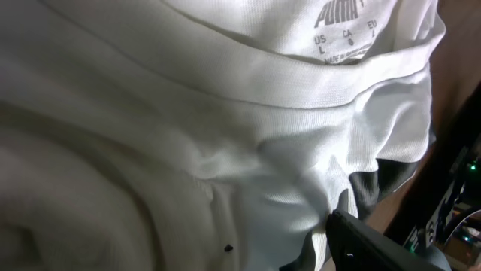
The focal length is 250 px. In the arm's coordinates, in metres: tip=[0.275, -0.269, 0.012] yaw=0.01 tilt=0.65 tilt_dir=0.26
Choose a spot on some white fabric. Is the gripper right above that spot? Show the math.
White fabric: pixel (191, 89)
Where the gripper would land: (218, 203)
Offset right in the image ~ -0.007 m
Offset up in the image ~ 0.049 m
Image right, in the arm's axes = (cos(yaw), sin(yaw)) = (cos(0.01), sin(0.01)) = (1.000, 0.010)
Image up, in the arm's axes = (-sin(yaw), cos(yaw)) = (-0.010, 1.000)
Move = offset right * image right + offset up * image up = -0.007 * (1.000, 0.010) + 0.049 * (-0.010, 1.000) = (-0.007, 0.049) m
New position = tip + move = (0.275, -0.269) + (-0.007, 0.049) = (0.268, -0.220) m
Length of the move = sqrt((-0.007)**2 + 0.049**2) = 0.049 m
Lined up (within 0.02 m)? 0.049 >= 0.02, so no
